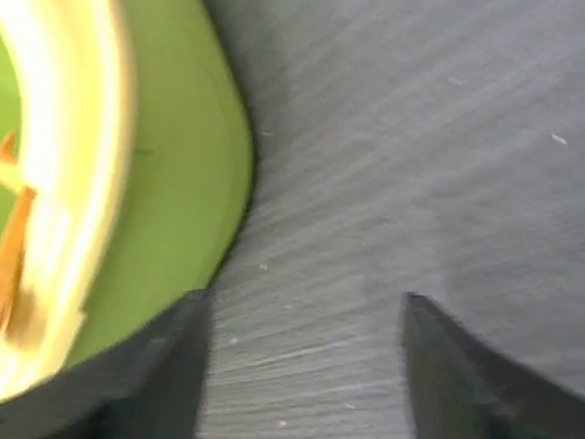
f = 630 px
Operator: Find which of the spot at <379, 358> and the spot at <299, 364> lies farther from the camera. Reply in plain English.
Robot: Farther: the spot at <299, 364>
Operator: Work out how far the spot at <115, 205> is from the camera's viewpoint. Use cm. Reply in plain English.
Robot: It's roughly 23.9 centimeters from the lens.
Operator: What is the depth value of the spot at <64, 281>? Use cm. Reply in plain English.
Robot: It's about 25.0 centimeters away.
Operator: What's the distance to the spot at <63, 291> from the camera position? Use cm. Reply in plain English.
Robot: It's roughly 25.1 centimeters from the lens.
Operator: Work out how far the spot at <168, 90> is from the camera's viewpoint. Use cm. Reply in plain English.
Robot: It's roughly 27.9 centimeters from the lens.
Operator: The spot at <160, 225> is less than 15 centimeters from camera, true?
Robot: No
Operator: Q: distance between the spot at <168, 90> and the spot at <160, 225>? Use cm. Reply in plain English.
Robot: Estimated: 6.0 centimeters.
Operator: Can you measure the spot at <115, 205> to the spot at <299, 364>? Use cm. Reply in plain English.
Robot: It comes to 10.0 centimeters.
